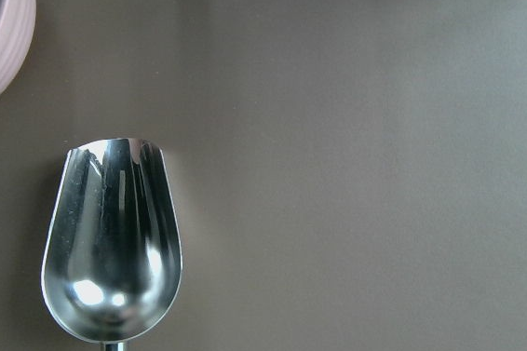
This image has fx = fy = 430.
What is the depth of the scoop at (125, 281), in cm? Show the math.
Actual span ≈ 9.8 cm
Endpoints: (42, 264), (177, 292)
Span in the image = √((177 − 42)² + (292 − 264)²) = 138 px
Distance from the camera = focal length × actual span / span in the image = 430 × 9.8 / 138 = 30.5 cm
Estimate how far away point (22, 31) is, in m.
0.277
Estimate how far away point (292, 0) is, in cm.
33.6
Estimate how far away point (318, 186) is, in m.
0.335
